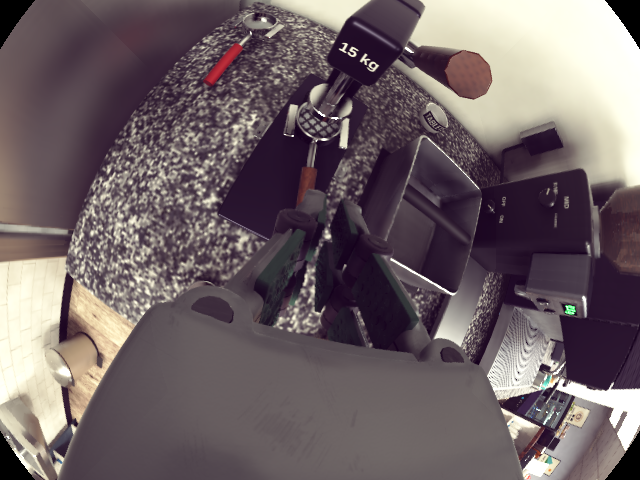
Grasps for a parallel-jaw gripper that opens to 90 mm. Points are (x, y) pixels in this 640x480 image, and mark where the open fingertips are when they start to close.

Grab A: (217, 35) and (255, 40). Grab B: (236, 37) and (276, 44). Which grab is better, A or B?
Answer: B

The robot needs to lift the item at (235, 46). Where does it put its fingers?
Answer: [[231, 41], [256, 47]]

